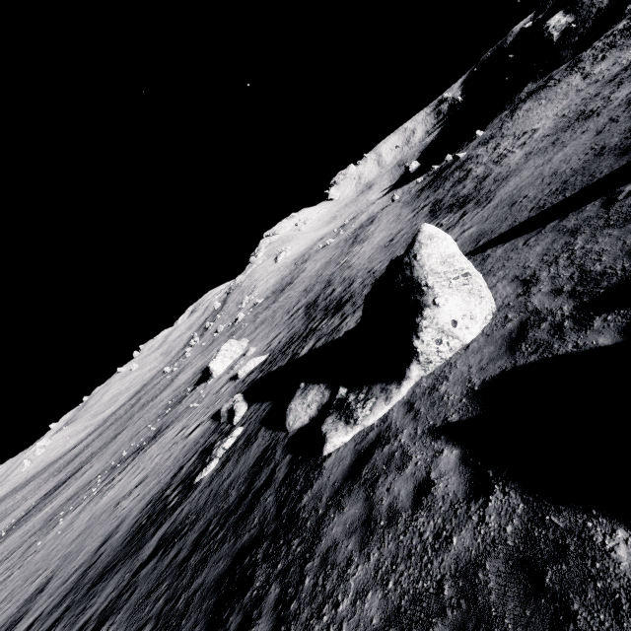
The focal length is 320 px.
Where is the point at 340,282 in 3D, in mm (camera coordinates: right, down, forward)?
(2675, -3514, 33562)

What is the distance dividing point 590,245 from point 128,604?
53.4 ft

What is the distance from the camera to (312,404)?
37.1 feet

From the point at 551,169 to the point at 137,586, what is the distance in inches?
958

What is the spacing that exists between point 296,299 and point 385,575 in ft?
136

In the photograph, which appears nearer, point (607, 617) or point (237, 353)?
point (607, 617)

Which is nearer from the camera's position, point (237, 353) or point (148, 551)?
point (148, 551)

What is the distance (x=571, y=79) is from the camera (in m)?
34.6

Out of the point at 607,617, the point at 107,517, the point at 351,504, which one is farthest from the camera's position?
the point at 107,517

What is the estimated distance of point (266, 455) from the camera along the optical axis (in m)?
11.2

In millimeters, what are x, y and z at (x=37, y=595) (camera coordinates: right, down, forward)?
(-14322, 14424, 16281)

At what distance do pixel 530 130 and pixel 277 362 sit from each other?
34.4 meters

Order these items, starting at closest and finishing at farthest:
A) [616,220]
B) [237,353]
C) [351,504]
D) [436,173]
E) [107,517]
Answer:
[351,504], [616,220], [107,517], [237,353], [436,173]

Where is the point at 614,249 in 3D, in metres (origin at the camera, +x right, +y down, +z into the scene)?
(6.41, -1.41, 6.76)

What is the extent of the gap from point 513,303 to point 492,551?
19.2 ft

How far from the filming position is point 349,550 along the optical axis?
209 inches

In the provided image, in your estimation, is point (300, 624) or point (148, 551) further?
point (148, 551)

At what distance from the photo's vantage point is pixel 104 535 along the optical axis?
17078 millimetres

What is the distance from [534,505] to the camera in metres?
3.88

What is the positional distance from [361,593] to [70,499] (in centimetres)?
3787

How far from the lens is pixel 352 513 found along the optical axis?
5957 mm

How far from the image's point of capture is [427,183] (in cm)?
5184

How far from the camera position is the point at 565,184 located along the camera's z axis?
12273 mm
